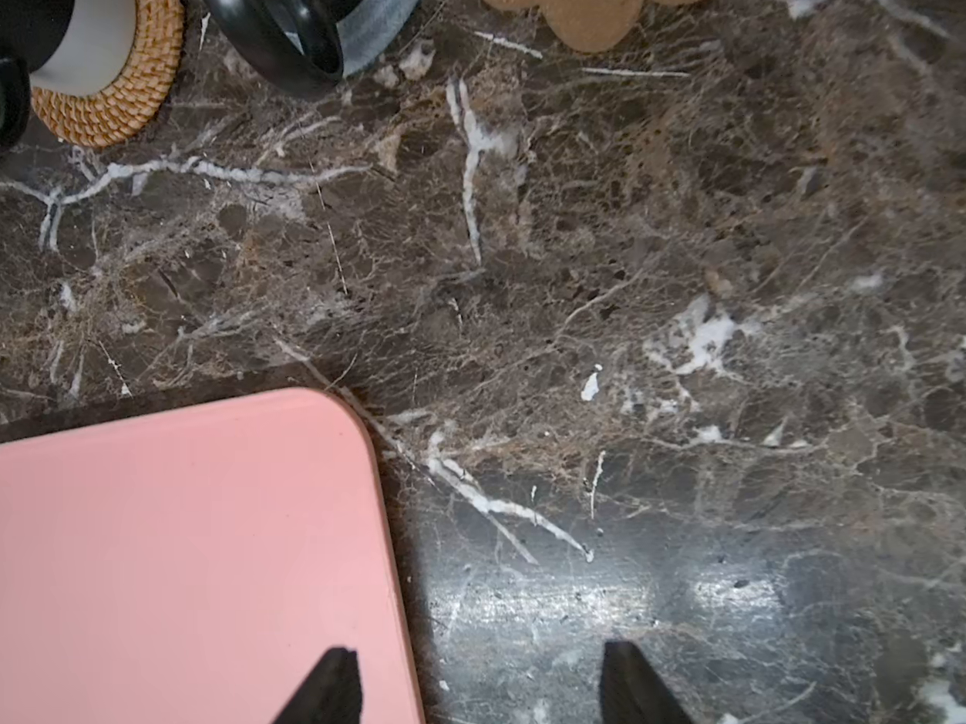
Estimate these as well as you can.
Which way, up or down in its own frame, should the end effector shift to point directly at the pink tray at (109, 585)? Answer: down
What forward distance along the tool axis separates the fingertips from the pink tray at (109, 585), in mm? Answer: ~151 mm
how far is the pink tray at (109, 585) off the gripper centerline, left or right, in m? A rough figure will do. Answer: 0.21 m left
